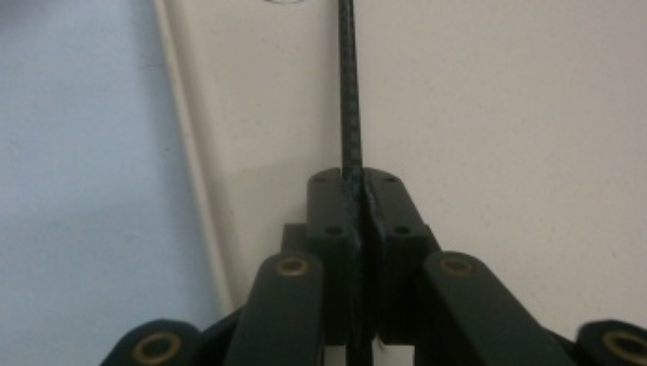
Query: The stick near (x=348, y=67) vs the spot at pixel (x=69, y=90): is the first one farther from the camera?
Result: yes
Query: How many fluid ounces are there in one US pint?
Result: There are 16 US fluid ounces in one US pint.
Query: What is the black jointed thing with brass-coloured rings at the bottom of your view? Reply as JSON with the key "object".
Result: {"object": "gripper"}
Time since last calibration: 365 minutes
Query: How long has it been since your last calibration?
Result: It has been 365 minutes since my last calibration.
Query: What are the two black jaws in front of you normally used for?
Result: They are normally used for gripping and holding objects.
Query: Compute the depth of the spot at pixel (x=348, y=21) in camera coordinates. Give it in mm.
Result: 136
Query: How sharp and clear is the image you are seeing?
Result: The image is somewhat soft and grainy, without much fine detail.
